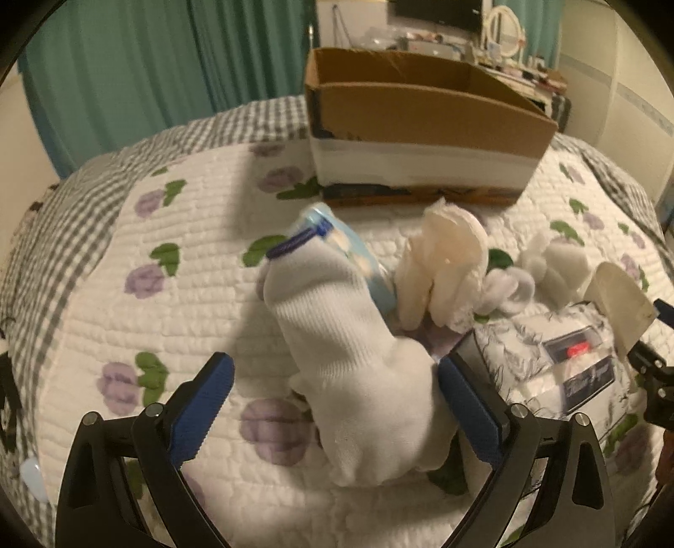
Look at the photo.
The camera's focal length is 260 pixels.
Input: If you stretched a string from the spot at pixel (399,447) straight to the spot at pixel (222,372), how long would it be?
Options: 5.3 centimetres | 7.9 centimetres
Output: 7.9 centimetres
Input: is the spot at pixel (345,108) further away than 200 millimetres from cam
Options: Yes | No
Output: No
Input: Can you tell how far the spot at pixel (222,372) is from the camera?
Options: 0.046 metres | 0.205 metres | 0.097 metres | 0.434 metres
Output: 0.097 metres
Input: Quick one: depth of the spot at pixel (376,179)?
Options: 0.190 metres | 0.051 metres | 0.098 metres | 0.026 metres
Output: 0.190 metres
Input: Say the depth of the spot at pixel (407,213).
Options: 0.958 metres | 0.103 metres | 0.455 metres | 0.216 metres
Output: 0.216 metres
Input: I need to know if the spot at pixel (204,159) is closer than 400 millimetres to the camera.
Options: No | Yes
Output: Yes
